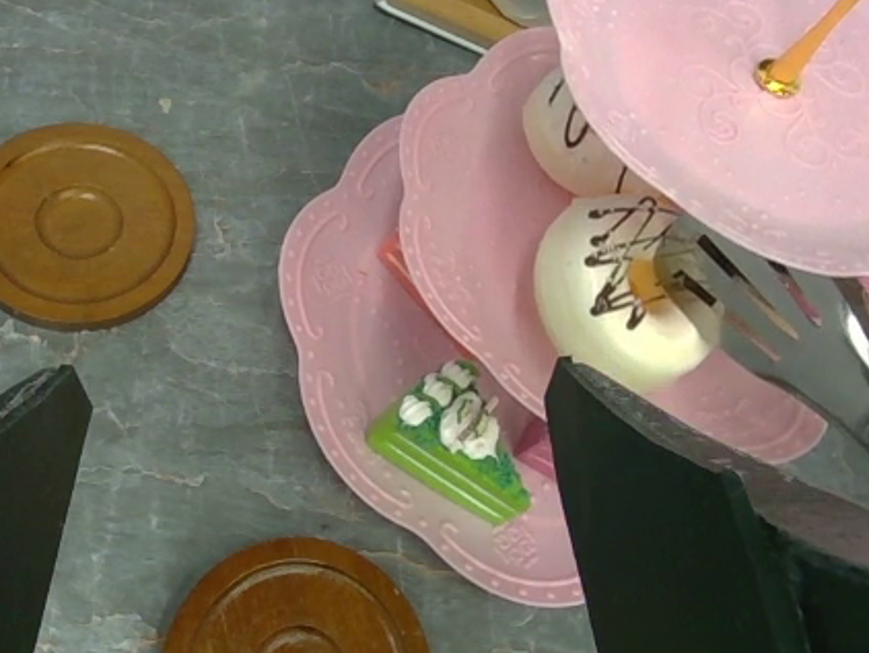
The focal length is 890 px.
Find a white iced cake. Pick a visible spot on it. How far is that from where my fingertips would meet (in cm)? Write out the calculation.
Where the fingertips would meet: pixel (314, 387), depth ≈ 14.9 cm
White iced cake: pixel (592, 295), depth ≈ 27.9 cm
Forward = object depth − fingertip depth = 27.9 − 14.9 = 13.0 cm
Right of the fingertips ≈ 8.5 cm
Down from the fingertips ≈ -1.2 cm
Distance = √(forward² + right² + down²) = √(13.0² + 8.5² + (-1.2)²) = 15.6 cm
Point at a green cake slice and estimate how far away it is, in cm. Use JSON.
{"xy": [447, 439], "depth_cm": 37.5}
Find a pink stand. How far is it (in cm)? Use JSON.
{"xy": [715, 27], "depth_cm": 28.2}
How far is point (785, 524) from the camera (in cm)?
8.2
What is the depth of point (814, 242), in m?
0.25
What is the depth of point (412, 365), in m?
0.42
